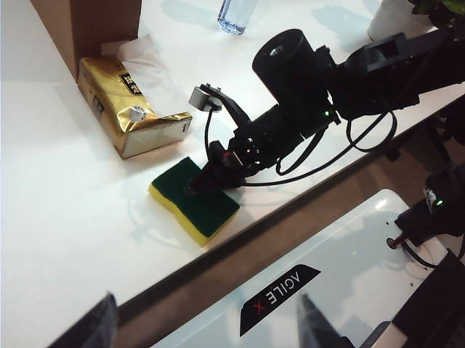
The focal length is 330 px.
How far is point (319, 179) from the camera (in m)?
0.565
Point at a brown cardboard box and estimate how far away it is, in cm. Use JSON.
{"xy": [80, 25], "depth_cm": 41.3}
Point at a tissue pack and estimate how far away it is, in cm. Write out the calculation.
Location: (138, 130)
Opposite edges: (78, 76), (167, 144)
Apparent span = sqrt((167 - 78)^2 + (144 - 76)^2) = 112 px
Actual span ≈ 15.0 cm
Distance from the camera = focal length * actual span / apparent span = 330 * 15.0 / 112 = 44.2 cm
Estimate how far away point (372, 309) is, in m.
0.469
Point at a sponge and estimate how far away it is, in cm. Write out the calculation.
Location: (202, 214)
Opposite edges: (165, 172), (221, 227)
Apparent span = sqrt((221 - 165)^2 + (227 - 172)^2) = 78 px
Actual span ≈ 10.2 cm
Distance from the camera = focal length * actual span / apparent span = 330 * 10.2 / 78 = 43.2 cm
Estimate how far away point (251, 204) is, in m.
0.487
